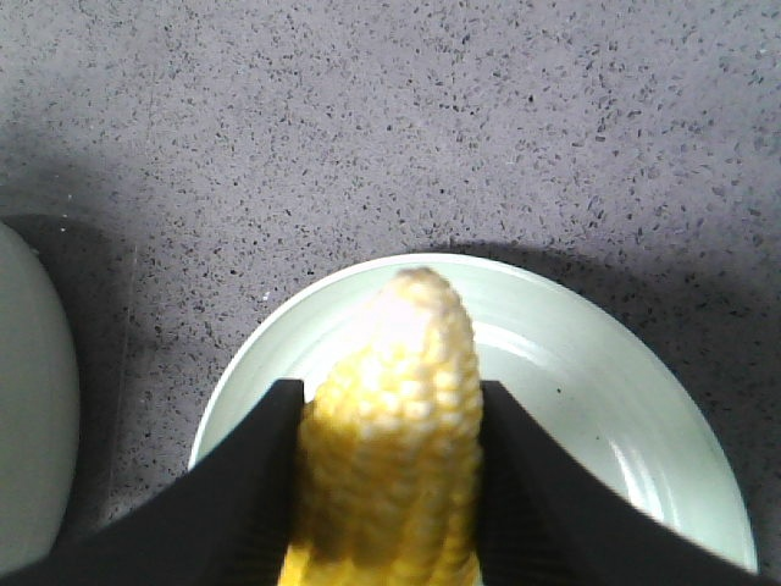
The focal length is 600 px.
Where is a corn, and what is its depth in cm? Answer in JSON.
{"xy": [388, 457], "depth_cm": 9.4}
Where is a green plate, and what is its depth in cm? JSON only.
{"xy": [598, 390], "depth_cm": 19.4}
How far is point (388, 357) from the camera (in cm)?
9.6
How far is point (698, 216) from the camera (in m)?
0.207
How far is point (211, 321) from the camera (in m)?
0.282
